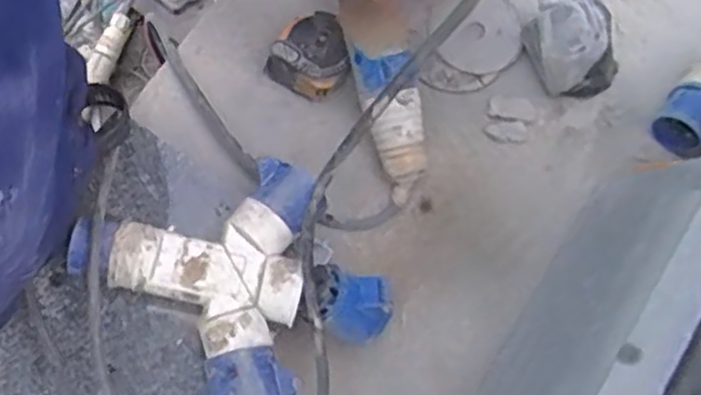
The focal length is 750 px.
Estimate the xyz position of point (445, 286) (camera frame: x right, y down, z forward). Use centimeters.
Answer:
(7.2, 7.3, 64.7)

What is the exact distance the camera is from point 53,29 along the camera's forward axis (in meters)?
0.347

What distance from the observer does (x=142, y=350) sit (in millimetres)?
556

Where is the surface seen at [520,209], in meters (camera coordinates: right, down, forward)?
(0.138, 0.010, 0.685)

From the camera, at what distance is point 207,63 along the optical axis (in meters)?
0.672

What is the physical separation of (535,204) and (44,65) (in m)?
0.462

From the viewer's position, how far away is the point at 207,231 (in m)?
0.595

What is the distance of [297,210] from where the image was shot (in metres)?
0.564

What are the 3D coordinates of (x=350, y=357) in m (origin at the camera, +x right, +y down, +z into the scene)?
(-0.004, 0.128, 0.613)

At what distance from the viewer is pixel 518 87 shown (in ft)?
2.396

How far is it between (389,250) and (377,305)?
0.096 metres

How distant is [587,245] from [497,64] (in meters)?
0.189

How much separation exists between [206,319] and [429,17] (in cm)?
36.4

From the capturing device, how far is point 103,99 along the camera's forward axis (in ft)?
1.827

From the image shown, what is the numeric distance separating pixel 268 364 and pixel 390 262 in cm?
15.9

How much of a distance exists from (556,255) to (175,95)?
13.72 inches

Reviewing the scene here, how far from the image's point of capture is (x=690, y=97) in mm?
703

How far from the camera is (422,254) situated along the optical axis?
0.653m
